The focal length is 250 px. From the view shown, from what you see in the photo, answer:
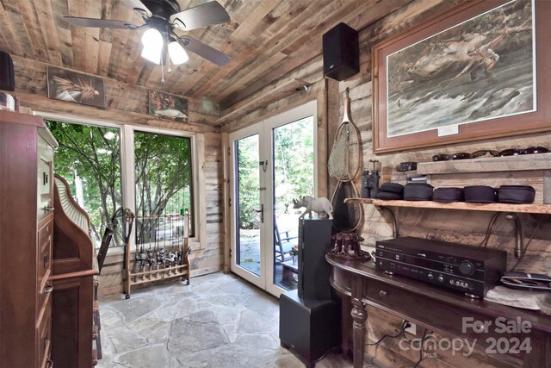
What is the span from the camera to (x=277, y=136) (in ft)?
9.86

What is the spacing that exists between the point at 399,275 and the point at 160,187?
331 cm

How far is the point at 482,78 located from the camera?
1.34 m

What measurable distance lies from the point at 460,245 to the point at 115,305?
11.1 feet

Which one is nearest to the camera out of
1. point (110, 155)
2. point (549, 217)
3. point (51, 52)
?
point (549, 217)

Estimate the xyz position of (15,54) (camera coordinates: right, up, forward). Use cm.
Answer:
(-270, 134, 259)

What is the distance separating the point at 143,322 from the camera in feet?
8.14

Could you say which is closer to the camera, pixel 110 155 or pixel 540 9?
pixel 540 9

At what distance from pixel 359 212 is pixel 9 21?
329 cm

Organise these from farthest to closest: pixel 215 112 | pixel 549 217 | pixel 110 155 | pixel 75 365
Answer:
pixel 215 112
pixel 110 155
pixel 75 365
pixel 549 217

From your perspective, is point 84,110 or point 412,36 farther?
point 84,110

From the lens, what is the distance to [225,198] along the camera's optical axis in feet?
13.0

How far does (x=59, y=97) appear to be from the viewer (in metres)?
2.82

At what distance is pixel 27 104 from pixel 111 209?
142cm

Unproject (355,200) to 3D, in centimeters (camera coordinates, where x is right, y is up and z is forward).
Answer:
(55, -11, 170)

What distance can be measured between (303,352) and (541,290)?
4.79 feet

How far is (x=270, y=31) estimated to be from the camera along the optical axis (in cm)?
221

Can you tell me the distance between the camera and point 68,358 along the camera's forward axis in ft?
4.75

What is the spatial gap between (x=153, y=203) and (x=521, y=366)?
12.3ft

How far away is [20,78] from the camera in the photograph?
2.66m

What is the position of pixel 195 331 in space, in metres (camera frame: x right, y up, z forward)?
(-0.75, -1.38, 2.33)

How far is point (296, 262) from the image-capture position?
2811 mm

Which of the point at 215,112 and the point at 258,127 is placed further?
the point at 215,112
